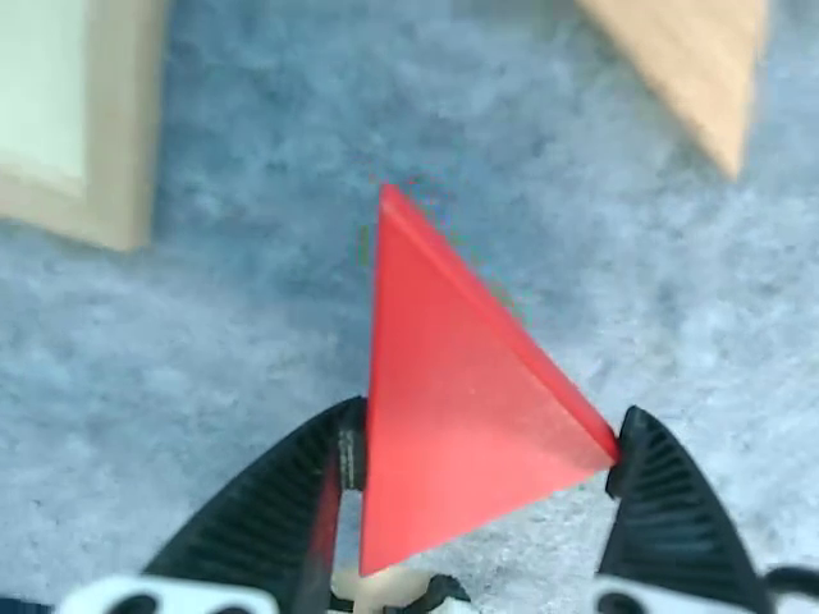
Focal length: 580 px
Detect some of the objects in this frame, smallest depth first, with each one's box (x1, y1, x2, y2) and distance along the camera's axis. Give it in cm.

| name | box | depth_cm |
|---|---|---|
| wooden block | [577, 0, 768, 178] | 9.6 |
| wooden block | [0, 0, 168, 249] | 10.9 |
| wooden frame | [0, 0, 168, 249] | 11.4 |

